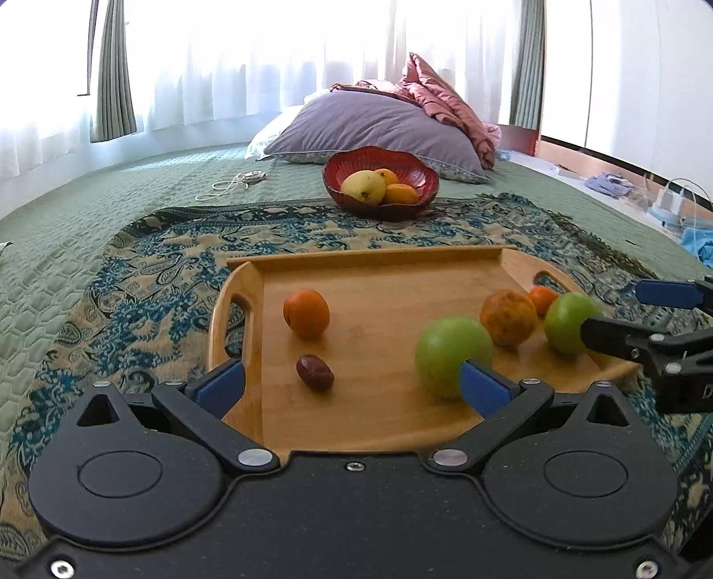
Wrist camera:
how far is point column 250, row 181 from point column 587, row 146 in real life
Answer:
1.440 m.
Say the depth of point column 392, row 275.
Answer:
0.374 m.
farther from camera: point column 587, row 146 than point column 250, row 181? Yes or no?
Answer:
Yes.
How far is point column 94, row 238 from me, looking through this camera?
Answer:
0.486 m.
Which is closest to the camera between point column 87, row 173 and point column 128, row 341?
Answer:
Point column 128, row 341.
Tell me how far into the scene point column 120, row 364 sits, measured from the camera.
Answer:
0.237 m.
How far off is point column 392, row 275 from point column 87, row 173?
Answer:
1.674 m.
